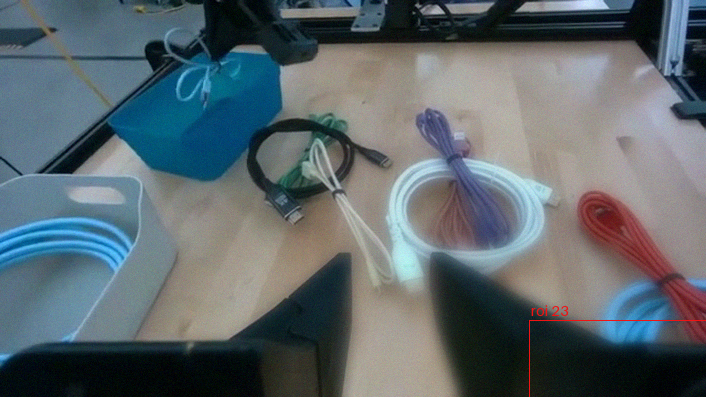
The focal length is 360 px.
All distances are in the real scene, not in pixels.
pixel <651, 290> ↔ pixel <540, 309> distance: 253 mm
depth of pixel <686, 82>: 445 mm
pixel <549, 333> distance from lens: 60 mm
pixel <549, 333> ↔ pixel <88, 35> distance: 4348 mm
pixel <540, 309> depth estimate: 70 mm
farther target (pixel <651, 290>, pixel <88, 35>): Pixel <88, 35>
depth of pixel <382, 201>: 350 mm
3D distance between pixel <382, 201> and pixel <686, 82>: 428 mm
